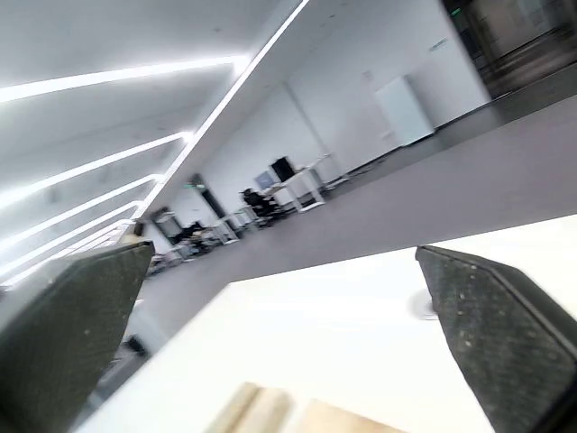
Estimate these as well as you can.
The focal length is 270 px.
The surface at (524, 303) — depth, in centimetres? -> 5.5
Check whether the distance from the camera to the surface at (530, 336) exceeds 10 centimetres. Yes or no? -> No
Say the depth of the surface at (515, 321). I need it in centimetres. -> 5.6
